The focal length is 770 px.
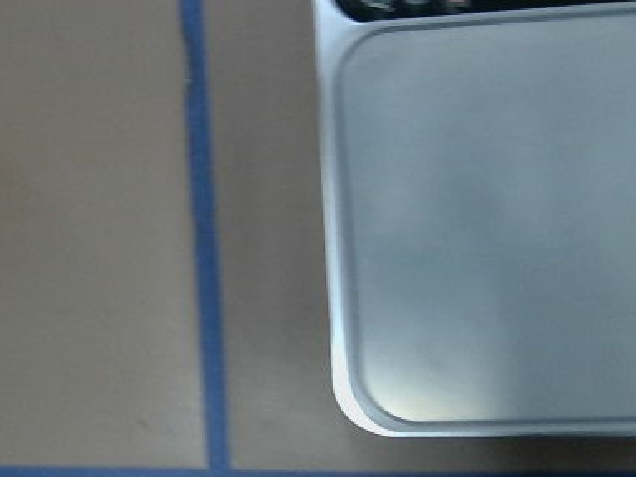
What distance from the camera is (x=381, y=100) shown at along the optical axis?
0.283 metres

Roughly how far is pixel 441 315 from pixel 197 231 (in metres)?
0.104

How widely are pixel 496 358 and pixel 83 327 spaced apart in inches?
6.51

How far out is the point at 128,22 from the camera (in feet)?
1.044

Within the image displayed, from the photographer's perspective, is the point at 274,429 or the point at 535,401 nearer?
the point at 535,401

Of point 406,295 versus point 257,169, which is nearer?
point 406,295

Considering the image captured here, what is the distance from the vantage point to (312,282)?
0.313 metres

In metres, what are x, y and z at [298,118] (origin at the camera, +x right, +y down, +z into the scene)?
(-0.008, -0.048, 0.316)

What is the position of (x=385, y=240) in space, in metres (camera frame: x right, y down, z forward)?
(0.024, 0.001, 0.283)

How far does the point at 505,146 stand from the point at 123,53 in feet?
0.516

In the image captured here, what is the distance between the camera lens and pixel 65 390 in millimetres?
312

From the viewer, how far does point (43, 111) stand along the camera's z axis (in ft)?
1.041

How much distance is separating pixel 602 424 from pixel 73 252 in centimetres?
21.6

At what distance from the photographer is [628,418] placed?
280 mm

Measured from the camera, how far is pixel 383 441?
31.1 centimetres

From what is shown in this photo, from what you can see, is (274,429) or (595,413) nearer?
(595,413)

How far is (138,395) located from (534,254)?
16.6cm

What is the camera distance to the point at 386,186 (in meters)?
0.283

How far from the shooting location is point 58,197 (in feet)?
1.036

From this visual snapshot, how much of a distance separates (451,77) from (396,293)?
80 millimetres

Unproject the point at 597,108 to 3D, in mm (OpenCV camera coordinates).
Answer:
(98, -45, 283)
